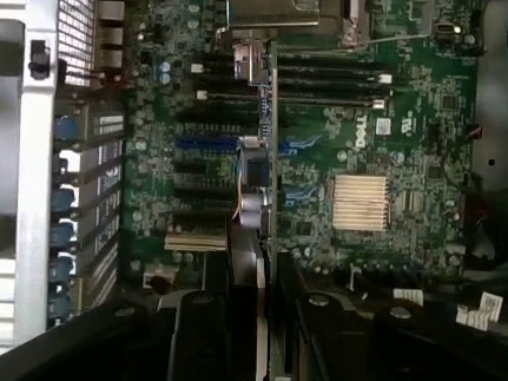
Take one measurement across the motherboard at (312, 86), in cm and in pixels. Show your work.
Physical size ≈ 28.6 cm
Edge pixels: (124, 88), (475, 85)
Size in the image = √((475 - 124)² + (88 - 85)²) = 351 px
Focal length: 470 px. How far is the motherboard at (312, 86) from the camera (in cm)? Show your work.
Depth = focal length · physical size / size in the image = 470 · 28.6 / 351 = 38.3 cm
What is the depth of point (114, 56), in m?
0.363
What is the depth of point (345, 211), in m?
0.374
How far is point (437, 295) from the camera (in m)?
0.343
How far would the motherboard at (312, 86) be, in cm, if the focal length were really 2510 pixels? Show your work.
Depth = focal length · physical size / size in the image = 2510 · 28.6 / 351 = 204.5 cm
